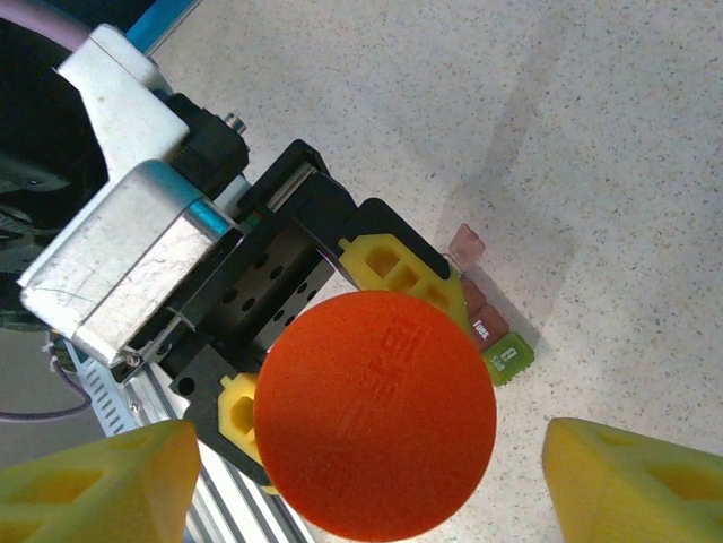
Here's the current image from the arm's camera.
Q1. left or right for the containers at pixel (493, 334)
A1. right

